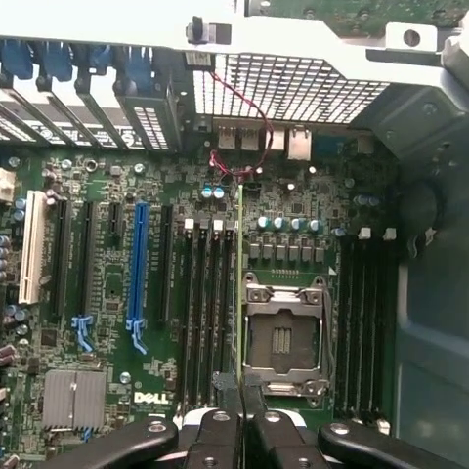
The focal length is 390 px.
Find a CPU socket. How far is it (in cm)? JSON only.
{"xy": [286, 318], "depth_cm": 30.3}
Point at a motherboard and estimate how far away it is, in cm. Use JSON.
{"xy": [160, 273], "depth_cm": 30.4}
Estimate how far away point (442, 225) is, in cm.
26.0
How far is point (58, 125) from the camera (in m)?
0.262
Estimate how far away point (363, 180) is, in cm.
31.6
